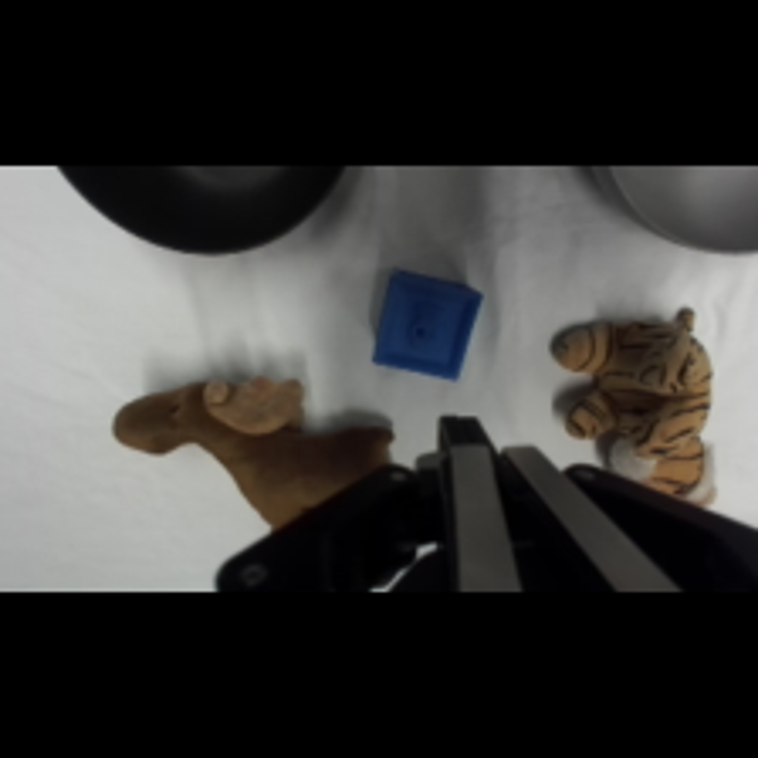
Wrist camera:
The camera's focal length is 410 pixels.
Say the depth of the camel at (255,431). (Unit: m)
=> 0.263 m from the camera.
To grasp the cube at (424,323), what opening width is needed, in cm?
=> It measures about 5.6 cm.
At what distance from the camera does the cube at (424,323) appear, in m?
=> Roughly 0.251 m from the viewpoint.
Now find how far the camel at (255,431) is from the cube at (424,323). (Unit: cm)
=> Around 12.8 cm, point to point.
